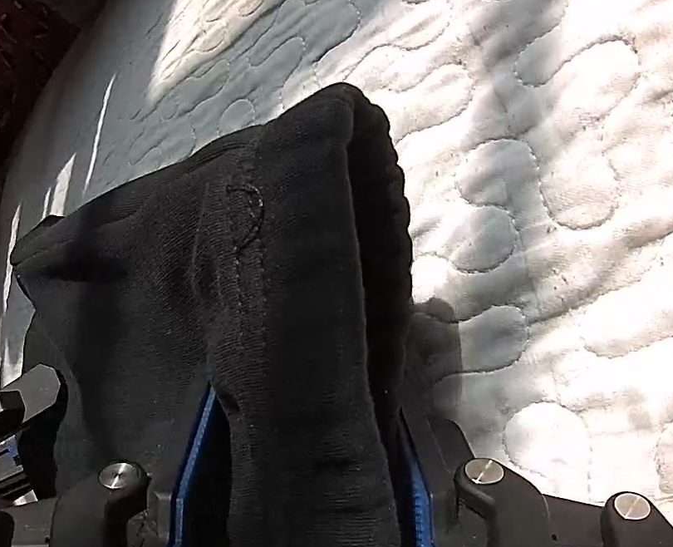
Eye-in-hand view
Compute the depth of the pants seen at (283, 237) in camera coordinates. approx. 3.6 inches
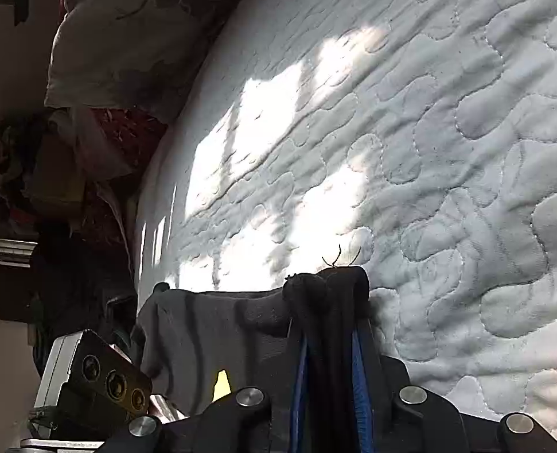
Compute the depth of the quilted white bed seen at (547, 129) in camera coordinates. approx. 2.7 inches
